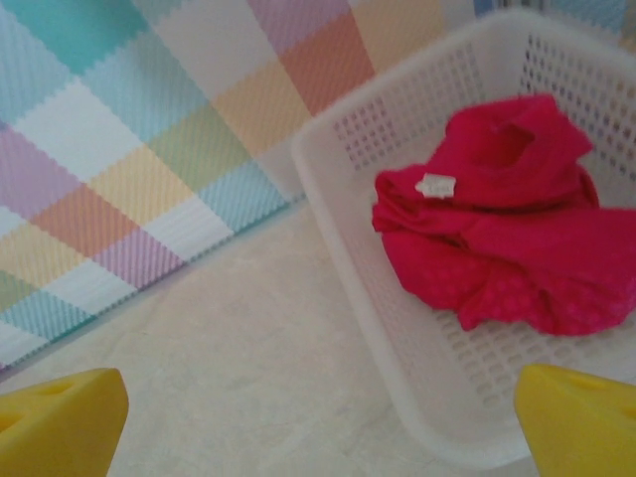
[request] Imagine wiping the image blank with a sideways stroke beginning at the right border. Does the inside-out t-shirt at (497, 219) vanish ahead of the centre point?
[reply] Yes
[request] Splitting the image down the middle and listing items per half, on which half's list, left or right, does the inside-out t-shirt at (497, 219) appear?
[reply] Right
